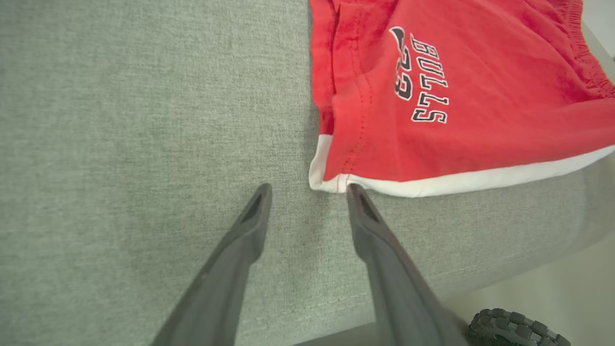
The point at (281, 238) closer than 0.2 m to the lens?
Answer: yes
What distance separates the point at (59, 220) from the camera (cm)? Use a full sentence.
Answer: From where the picture was taken, the point at (59, 220) is about 8.2 cm away.
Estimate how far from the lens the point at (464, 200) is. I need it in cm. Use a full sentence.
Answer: The point at (464, 200) has a depth from the camera of 14.7 cm.
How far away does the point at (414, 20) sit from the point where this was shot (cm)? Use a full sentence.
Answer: The point at (414, 20) lies at roughly 15.0 cm from the camera.
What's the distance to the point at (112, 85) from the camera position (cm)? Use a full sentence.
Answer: The estimated depth of the point at (112, 85) from the camera is 9.3 cm.
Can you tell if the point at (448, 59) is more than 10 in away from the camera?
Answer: no
